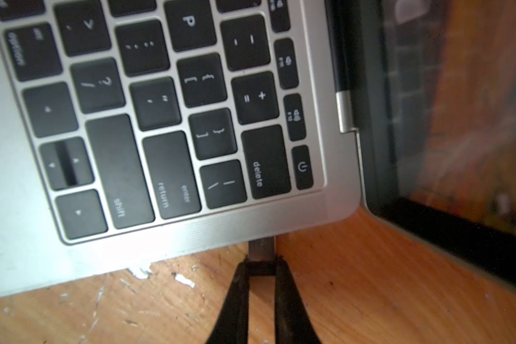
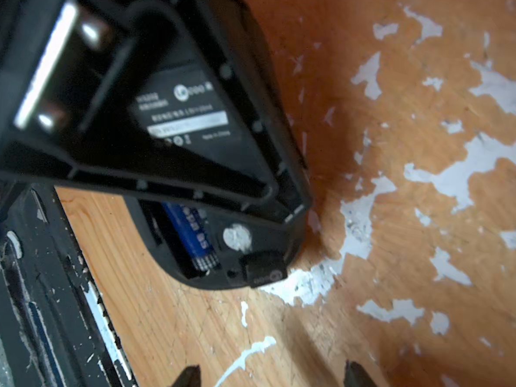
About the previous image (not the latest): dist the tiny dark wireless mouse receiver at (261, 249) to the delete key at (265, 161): 3.8 cm
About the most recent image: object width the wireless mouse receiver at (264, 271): 1.4 cm
